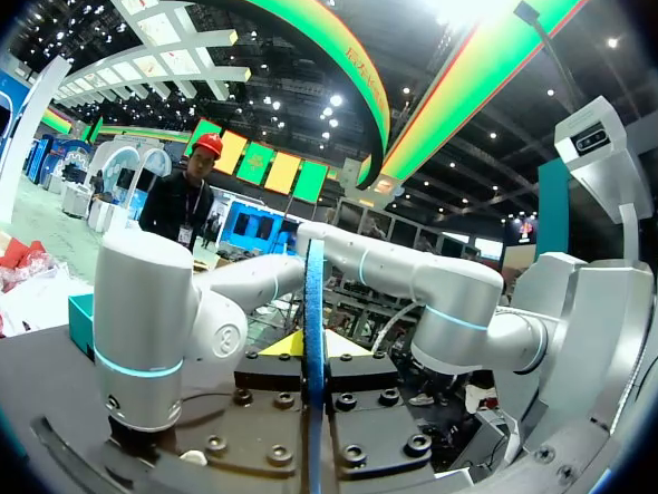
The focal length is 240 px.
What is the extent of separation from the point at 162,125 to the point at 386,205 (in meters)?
8.353

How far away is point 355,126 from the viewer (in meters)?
5.858

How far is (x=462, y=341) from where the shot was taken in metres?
0.290

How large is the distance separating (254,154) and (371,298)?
20.354 ft

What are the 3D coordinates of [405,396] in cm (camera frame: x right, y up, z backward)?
(85.5, -166.5, -215.1)

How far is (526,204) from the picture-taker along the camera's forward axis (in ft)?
18.081

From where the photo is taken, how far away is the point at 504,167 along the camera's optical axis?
4975mm

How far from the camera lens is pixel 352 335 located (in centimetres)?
245.3

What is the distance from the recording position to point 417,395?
2.157 metres

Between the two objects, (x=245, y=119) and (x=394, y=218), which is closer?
(x=394, y=218)

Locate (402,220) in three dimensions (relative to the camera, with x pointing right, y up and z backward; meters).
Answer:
(0.752, 0.275, -2.347)

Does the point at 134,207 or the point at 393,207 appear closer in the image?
the point at 134,207

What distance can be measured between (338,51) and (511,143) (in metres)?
4.609

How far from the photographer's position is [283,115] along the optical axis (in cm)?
603.8

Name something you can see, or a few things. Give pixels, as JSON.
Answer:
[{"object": "insole", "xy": [313, 348]}]

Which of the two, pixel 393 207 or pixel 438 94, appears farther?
pixel 393 207

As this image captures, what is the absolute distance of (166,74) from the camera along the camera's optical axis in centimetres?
374.4

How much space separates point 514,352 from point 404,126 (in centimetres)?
589.7
